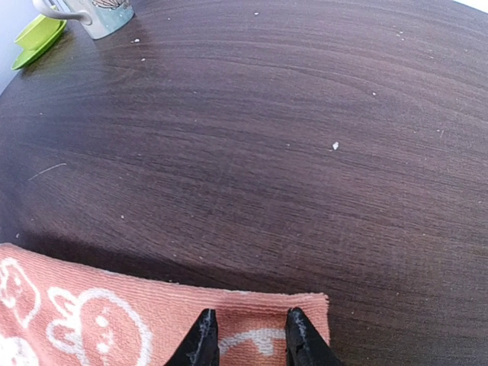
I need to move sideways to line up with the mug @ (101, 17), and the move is 0.20 m to the left.
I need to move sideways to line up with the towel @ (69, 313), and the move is 0.10 m to the left.
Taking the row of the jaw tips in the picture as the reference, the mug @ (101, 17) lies above it.
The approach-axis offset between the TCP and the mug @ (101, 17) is 0.26 m.
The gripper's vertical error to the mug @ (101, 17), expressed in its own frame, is 0.18 m up.
